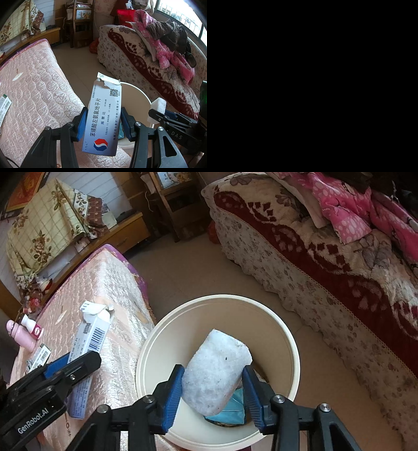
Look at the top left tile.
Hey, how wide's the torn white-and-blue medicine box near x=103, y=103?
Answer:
Best guess: 43mm.
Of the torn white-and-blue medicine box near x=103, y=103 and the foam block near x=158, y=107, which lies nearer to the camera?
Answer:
Should be the torn white-and-blue medicine box.
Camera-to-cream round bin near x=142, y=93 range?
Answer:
That's 322mm.
